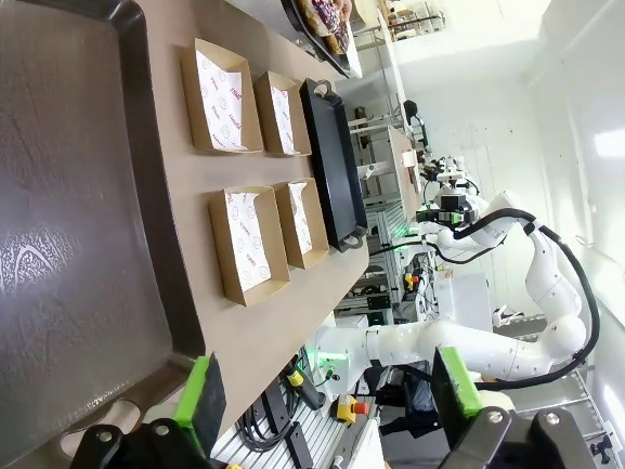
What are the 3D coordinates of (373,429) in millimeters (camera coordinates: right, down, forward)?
(207, 680, 1243)

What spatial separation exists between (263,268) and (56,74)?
381mm

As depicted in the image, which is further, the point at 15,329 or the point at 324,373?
the point at 324,373

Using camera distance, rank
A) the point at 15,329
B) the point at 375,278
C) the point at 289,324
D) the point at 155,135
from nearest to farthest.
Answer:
the point at 15,329 < the point at 155,135 < the point at 289,324 < the point at 375,278

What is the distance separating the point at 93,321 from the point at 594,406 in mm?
4727

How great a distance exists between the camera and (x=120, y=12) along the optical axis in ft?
1.06

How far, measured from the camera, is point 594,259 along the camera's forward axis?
128.66 inches

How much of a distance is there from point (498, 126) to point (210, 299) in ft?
14.56

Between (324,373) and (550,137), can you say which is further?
(550,137)

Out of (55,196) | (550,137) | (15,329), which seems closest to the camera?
(15,329)

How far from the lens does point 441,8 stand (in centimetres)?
358.1

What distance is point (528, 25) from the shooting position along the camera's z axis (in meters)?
3.32

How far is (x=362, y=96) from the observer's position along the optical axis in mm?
4079

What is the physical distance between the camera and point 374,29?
11.584ft

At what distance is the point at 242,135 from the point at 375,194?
2438mm

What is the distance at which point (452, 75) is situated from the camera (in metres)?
3.98

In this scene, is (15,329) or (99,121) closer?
(15,329)

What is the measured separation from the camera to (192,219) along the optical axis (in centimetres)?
42.9

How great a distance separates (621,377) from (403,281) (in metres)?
2.51

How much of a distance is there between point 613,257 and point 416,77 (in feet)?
9.23

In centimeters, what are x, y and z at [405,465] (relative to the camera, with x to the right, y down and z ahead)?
(92.8, 234.3, 343.3)

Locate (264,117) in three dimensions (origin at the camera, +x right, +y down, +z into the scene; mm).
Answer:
(-78, -191, 619)

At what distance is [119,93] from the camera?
1.104 ft
